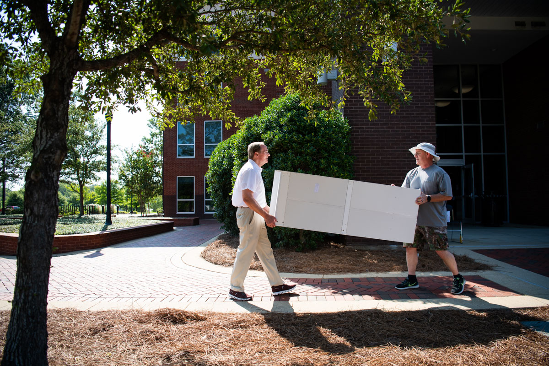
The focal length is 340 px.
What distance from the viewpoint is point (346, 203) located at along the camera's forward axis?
13.2 ft

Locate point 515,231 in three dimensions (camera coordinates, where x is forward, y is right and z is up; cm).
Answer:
(1113, 788, -159)

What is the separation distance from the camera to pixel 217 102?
4.66 metres

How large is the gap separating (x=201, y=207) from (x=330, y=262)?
17487 millimetres

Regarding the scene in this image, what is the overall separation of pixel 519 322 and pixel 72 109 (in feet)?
73.3

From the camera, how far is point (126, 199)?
45312mm

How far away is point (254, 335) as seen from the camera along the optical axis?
9.95 feet

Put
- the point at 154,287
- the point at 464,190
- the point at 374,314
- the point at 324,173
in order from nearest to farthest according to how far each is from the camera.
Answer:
the point at 374,314 → the point at 154,287 → the point at 324,173 → the point at 464,190

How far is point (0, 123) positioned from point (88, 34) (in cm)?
2181

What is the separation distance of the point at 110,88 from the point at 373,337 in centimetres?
376

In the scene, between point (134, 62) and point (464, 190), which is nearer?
point (134, 62)

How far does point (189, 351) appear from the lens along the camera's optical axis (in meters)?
2.73

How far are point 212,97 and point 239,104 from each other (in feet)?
57.8

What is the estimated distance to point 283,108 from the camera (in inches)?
291

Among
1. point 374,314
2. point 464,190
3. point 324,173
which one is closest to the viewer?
point 374,314

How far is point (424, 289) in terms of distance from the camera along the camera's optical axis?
4.37m

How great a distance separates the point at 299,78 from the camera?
464 centimetres

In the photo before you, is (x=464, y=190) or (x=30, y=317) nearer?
(x=30, y=317)

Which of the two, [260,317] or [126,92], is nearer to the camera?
[260,317]

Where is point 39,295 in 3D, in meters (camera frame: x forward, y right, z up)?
(2.34, -1.61, -0.77)

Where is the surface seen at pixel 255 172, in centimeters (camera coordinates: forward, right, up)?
(401, -23, 13)

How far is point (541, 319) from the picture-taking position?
328 centimetres

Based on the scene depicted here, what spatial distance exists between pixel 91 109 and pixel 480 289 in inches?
212
